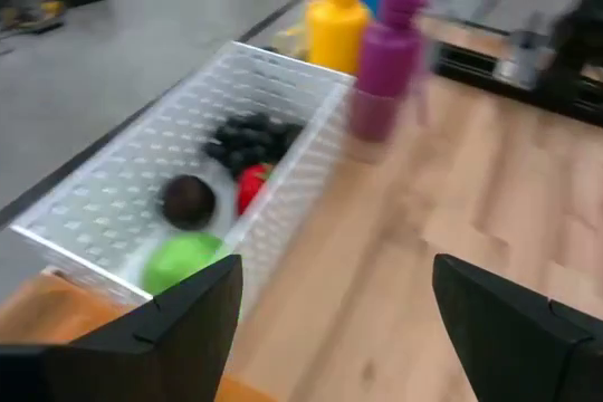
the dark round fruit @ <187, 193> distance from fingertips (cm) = 27.6
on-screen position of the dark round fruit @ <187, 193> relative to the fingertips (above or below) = above
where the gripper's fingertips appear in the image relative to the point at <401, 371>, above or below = above
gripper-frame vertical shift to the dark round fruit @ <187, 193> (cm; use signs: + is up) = -5.5
